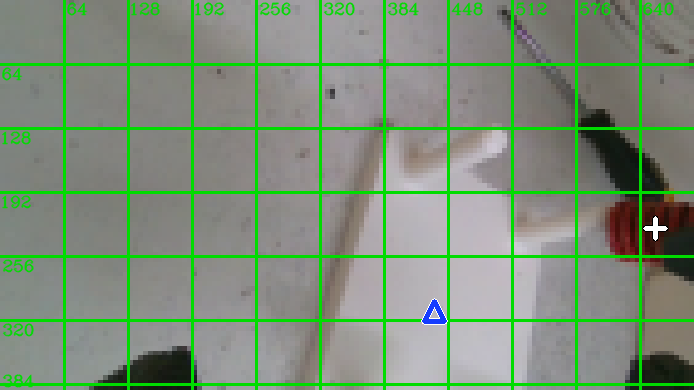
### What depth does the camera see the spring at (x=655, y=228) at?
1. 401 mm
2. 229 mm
2. 229 mm

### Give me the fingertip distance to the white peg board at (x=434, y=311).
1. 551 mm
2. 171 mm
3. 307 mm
2. 171 mm

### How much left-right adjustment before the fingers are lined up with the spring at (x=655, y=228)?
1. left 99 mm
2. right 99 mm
2. right 99 mm

